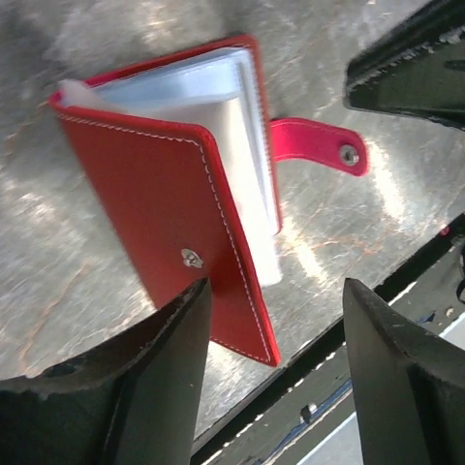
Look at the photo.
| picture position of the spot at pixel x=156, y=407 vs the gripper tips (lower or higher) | lower |
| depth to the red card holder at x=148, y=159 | 12.5 cm |
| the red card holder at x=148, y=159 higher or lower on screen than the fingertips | higher |
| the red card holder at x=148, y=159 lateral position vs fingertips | left by 3.8 cm |
